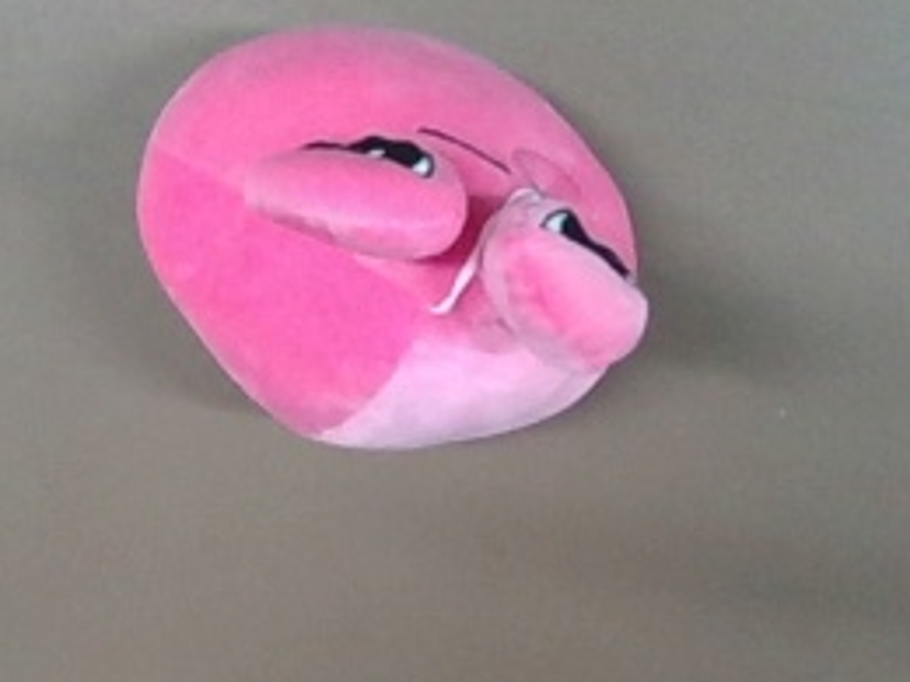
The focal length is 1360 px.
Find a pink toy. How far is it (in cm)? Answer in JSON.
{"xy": [386, 232], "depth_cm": 37.7}
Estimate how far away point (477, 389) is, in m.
0.445
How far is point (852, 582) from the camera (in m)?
0.593
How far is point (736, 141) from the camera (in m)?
0.537
